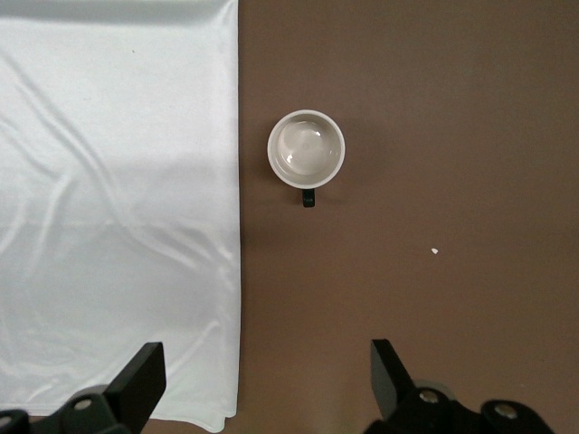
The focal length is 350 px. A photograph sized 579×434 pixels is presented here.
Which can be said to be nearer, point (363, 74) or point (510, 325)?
point (363, 74)

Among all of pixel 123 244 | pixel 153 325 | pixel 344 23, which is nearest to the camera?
pixel 344 23

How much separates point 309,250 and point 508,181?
311 millimetres

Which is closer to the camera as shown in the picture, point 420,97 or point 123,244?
point 420,97

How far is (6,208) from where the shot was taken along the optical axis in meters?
0.551

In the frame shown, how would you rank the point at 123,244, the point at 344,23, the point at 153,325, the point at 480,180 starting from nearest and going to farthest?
1. the point at 344,23
2. the point at 480,180
3. the point at 123,244
4. the point at 153,325

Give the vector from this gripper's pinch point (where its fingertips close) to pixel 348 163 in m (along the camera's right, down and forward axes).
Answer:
(0.094, -0.141, 0.350)

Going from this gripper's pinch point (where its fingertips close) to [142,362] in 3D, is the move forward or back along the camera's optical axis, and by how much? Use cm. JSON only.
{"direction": "back", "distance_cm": 3.5}

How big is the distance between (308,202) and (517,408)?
383 millimetres

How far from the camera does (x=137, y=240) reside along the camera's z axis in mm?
556

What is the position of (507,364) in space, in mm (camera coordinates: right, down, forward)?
(364, 248, 586)

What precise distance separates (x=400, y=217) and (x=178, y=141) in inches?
13.78

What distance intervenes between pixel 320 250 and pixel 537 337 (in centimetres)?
38.9

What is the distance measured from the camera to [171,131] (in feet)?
1.679

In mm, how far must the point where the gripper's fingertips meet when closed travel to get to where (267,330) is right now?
446

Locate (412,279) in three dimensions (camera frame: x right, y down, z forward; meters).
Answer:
(0.193, 0.097, 0.555)

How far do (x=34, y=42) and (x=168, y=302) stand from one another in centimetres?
42.9

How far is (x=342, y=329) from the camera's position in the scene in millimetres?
582

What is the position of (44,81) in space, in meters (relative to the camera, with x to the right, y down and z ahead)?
(-0.356, -0.197, 0.500)

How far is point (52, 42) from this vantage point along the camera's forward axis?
486 mm

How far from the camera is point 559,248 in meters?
0.531

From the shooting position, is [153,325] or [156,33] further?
[153,325]

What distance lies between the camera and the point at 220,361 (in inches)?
23.91

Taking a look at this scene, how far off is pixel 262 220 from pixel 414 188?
0.764ft

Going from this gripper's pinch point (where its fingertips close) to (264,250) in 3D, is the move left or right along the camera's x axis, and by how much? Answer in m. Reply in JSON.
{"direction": "left", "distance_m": 0.032}

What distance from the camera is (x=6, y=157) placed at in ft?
1.738

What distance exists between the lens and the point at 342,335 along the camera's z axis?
23.06 inches
